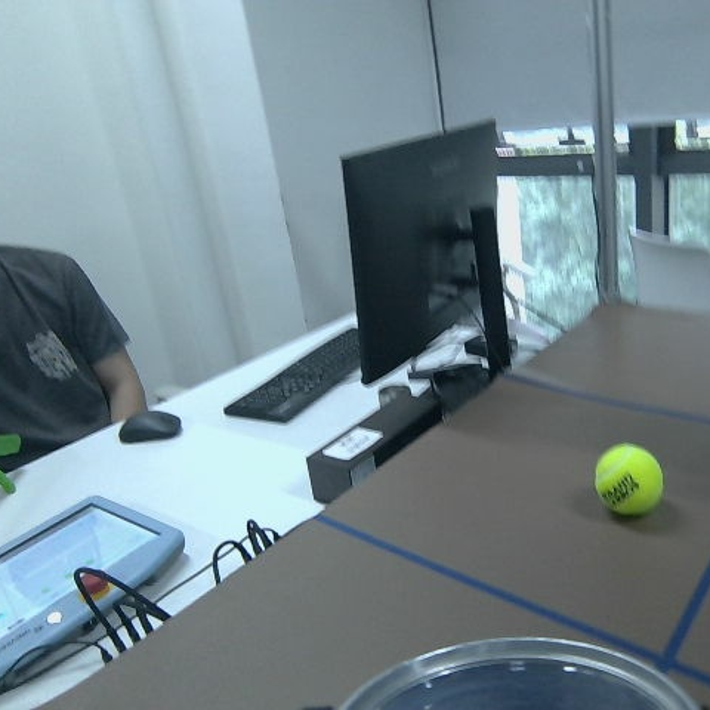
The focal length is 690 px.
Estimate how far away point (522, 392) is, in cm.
99.5
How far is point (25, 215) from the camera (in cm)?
215.9
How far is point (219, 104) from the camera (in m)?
2.170
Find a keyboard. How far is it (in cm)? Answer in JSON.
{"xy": [305, 380], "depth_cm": 133.1}
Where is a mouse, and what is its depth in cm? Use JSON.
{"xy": [151, 425], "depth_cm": 119.0}
